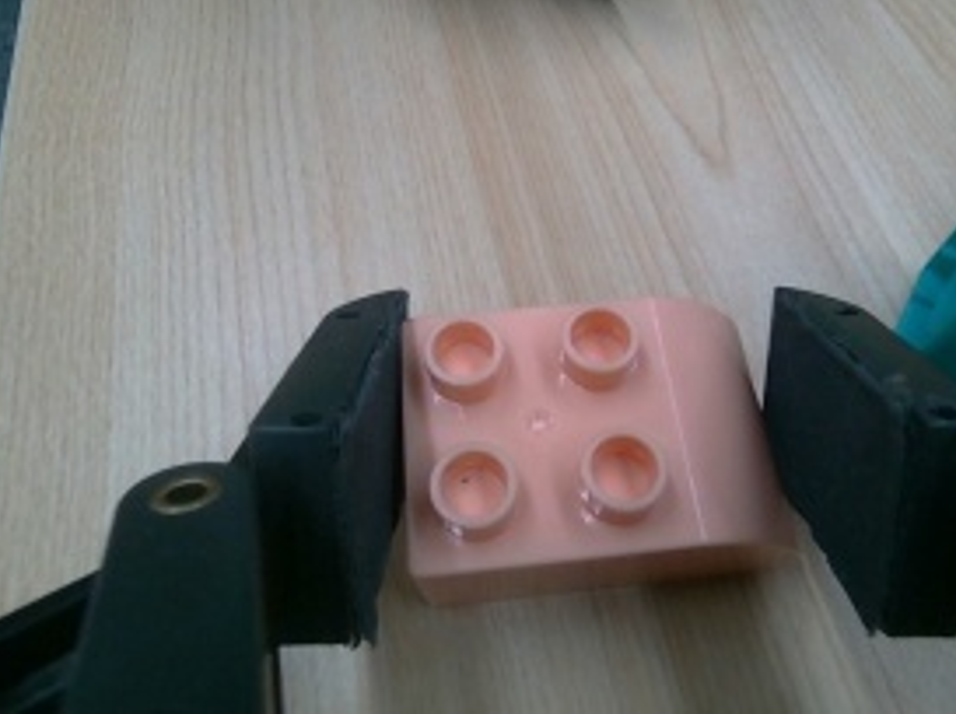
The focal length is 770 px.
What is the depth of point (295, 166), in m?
0.136
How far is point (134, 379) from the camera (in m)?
0.114
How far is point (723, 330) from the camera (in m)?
0.091
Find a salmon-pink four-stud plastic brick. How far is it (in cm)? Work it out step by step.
Location: (583, 453)
Edge pixels: (403, 462), (762, 433)
Span in the image = sqrt((762 - 403)^2 + (462 - 433)^2) = 360 px
Actual span ≈ 4.0 cm
Distance = focal length * actual span / span in the image = 770 * 4.0 / 360 = 8.6 cm
